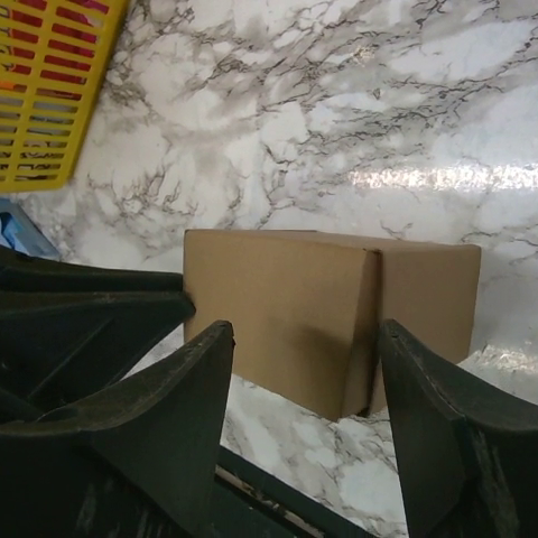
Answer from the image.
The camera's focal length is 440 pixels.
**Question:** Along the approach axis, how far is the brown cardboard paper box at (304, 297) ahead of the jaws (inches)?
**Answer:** 0.6 in.

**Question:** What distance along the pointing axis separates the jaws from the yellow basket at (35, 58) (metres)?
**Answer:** 0.311 m.

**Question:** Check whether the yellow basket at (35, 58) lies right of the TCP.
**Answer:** Nope.

